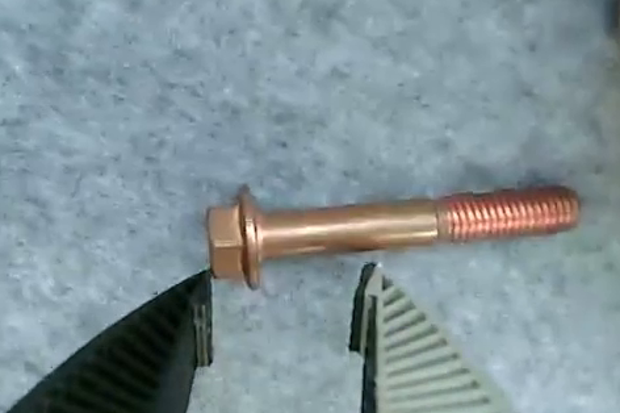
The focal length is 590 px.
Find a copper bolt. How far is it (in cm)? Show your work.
Position in the image: (386, 226)
Edges: (208, 238), (522, 235)
Span in pixels = √((522 - 208)² + (238 - 235)²) = 314 px
Actual span ≈ 6.1 cm
Distance from the camera = focal length × actual span / span in pixels = 590 × 6.1 / 314 = 11.5 cm
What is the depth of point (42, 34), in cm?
10.7
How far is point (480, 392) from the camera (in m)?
0.089
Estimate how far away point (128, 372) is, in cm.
9.5
